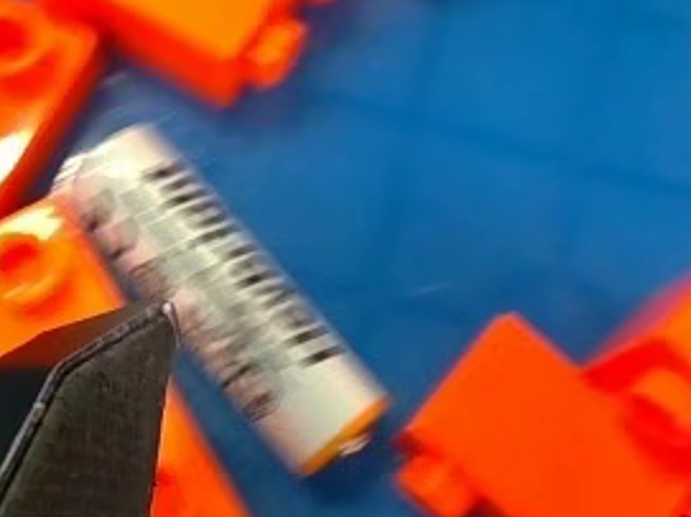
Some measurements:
**So how far away from us is point (x=164, y=436) in this picture?**
12.1 centimeters or so.

**Tell me the distance from the camera to point (x=207, y=418).**
That's 13.2 centimeters.

**Give the depth of point (x=67, y=24) relative to the camera.**
Somewhere near 14.2 centimeters.

